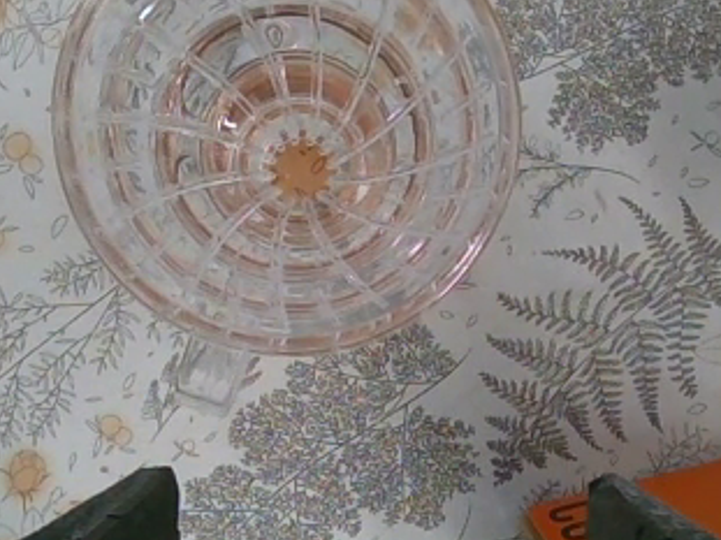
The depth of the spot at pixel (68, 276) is 16.3 in.
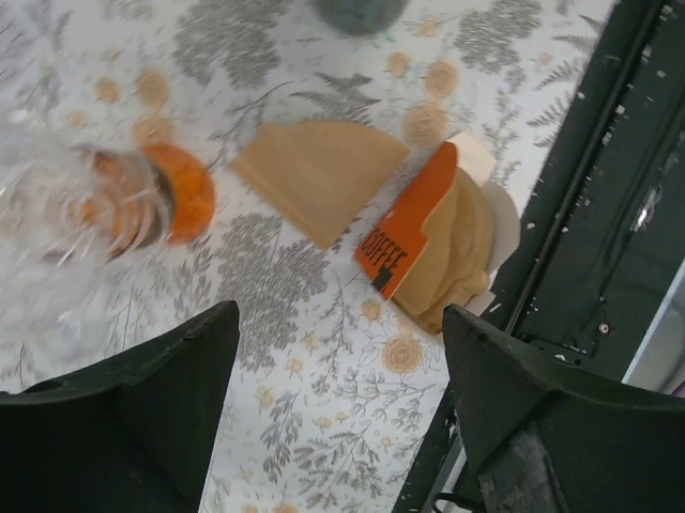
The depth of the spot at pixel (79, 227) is 9.5 in.
